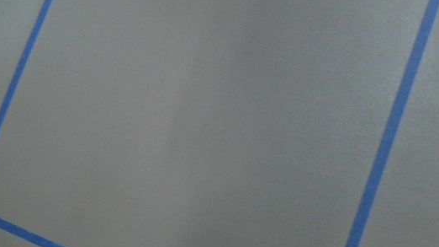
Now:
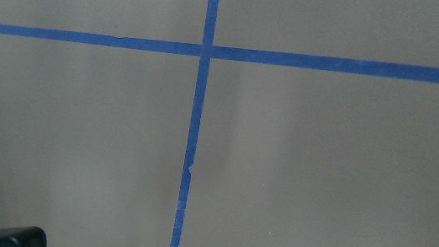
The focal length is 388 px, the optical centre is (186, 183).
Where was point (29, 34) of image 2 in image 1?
out of view
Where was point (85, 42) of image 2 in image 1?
out of view
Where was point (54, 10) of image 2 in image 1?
out of view
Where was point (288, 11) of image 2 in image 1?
[22, 197]
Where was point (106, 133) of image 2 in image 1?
out of view
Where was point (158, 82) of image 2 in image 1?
out of view
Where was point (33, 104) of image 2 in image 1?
out of view
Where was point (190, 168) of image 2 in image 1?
out of view
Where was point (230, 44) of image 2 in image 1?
out of view
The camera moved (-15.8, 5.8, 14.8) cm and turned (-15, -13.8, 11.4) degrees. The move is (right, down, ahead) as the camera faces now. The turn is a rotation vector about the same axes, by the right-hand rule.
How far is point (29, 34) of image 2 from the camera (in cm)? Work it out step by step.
Match in image 1: out of view, so can't triangulate
Depth ~ 42.2 cm
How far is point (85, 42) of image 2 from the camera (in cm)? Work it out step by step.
Match in image 1: out of view, so can't triangulate
Depth ~ 39.0 cm
